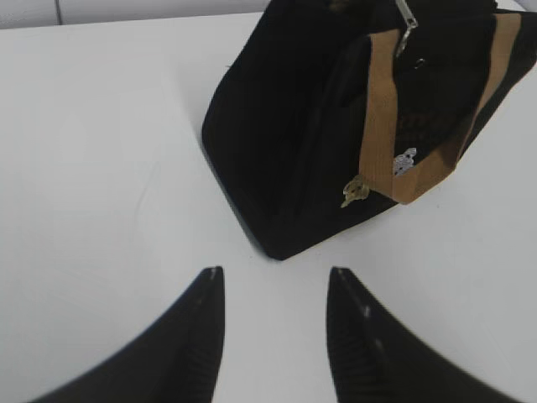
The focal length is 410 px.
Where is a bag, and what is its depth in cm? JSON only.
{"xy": [285, 143], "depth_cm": 33.6}
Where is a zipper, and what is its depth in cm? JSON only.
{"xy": [409, 18], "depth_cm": 25.6}
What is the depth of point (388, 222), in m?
0.416
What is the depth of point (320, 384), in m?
0.317
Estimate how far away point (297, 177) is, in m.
0.331
